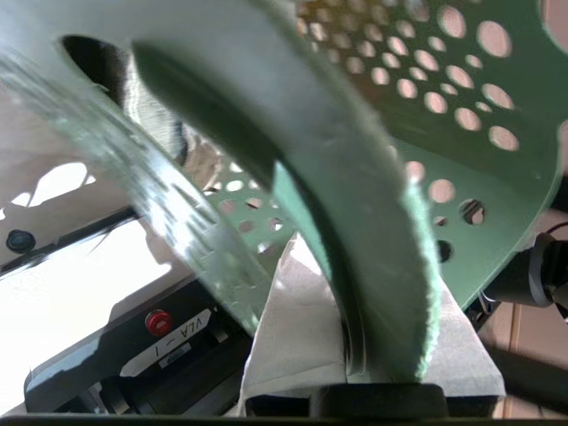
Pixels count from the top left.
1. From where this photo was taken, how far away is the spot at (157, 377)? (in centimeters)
Maybe 46.6 cm.
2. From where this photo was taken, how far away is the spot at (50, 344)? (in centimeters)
Maybe 40.1 cm.
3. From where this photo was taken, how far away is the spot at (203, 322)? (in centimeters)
Maybe 50.0 cm.
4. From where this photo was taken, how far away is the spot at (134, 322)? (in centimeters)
Maybe 44.8 cm.
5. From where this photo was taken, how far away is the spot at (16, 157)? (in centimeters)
Maybe 43.8 cm.
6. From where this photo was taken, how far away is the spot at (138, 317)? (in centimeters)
Maybe 44.9 cm.
